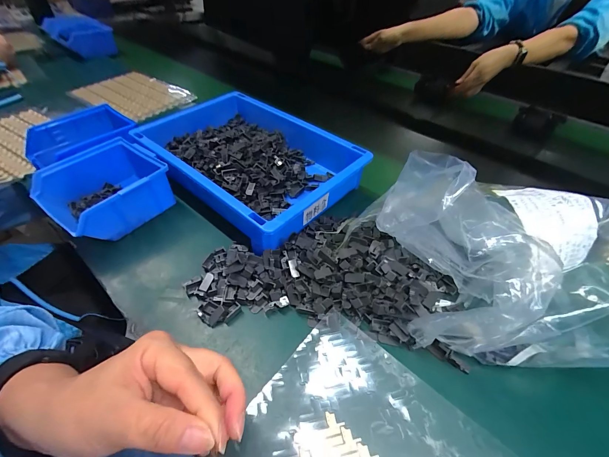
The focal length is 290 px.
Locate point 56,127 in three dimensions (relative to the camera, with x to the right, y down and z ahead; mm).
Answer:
(-351, -142, 407)

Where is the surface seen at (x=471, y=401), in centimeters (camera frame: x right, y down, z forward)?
(15.0, 15.5, 25.9)

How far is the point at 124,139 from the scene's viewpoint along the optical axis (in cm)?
40.4

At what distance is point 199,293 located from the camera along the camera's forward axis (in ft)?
1.041

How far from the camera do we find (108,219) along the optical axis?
0.340 m

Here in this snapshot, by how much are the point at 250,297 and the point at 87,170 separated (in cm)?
29.0

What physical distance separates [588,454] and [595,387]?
2.47 inches

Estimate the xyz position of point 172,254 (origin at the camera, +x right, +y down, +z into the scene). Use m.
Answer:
(-0.164, 0.032, 0.358)

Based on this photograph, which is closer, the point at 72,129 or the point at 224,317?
the point at 224,317

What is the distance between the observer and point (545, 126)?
60.4 cm

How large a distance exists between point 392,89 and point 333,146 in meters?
0.408

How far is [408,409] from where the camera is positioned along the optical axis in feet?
0.836

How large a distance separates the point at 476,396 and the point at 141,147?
47.6 cm

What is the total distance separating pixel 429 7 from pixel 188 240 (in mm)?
857

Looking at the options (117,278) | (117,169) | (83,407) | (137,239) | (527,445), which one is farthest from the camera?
(117,169)

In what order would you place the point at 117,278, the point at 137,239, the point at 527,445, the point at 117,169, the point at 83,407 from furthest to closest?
the point at 117,169
the point at 137,239
the point at 117,278
the point at 527,445
the point at 83,407

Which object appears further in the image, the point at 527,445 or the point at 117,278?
the point at 117,278

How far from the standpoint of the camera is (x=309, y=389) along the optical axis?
0.879 feet

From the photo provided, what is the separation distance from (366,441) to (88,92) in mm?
744

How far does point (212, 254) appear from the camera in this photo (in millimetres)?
352

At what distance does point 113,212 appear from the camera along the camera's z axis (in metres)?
0.340

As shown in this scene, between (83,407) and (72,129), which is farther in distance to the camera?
(72,129)

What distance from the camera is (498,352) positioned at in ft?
0.895
